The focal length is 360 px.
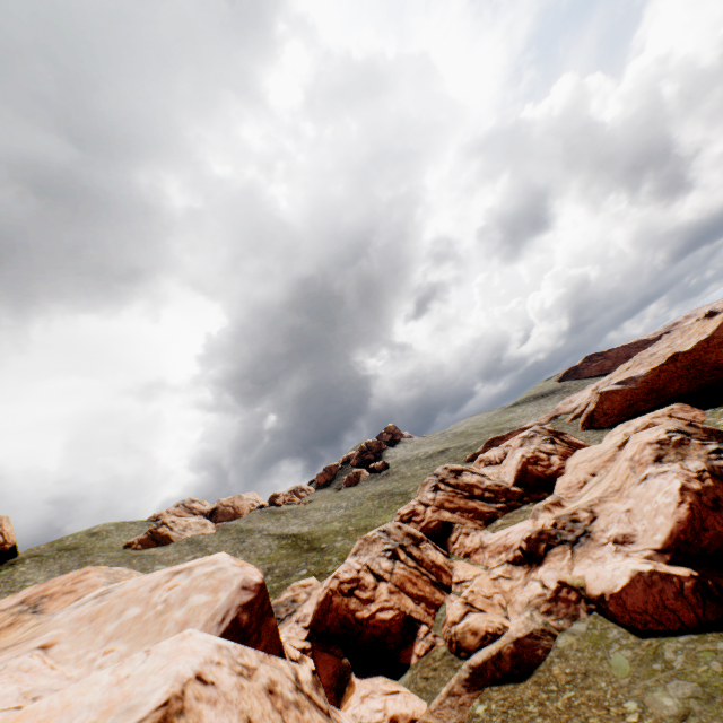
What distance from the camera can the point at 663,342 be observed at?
78.5 meters

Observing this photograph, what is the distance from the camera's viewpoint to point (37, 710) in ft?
21.2

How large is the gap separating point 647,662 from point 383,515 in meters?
45.0

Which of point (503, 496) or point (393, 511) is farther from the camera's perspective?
point (393, 511)

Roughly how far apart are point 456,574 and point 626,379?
146 ft

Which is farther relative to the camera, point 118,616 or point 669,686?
point 669,686

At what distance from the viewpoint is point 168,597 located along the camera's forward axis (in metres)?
13.2

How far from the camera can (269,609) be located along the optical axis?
13383 mm

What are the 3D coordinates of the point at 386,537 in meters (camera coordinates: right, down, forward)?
(2.64, 18.22, 37.50)

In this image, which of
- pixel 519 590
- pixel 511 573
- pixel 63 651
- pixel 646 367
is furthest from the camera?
pixel 646 367

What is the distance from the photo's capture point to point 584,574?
25.6 meters

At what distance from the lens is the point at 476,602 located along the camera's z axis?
27.9 meters

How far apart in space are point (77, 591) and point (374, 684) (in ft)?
63.7

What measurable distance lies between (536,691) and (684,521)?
13469 mm

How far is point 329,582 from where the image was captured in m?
30.3

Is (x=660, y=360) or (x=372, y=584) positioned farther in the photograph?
(x=660, y=360)

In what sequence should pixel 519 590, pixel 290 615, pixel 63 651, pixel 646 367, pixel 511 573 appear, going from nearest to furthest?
pixel 63 651, pixel 519 590, pixel 511 573, pixel 290 615, pixel 646 367

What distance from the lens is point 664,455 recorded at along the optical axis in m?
28.4

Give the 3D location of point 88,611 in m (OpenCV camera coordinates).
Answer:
(-10.41, 9.55, 13.80)

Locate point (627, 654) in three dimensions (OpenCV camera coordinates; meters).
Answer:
(14.45, 15.93, 19.64)

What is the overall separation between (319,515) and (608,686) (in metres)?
60.4

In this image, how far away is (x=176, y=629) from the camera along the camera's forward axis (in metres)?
11.6

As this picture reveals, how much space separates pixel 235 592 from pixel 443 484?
39365 mm
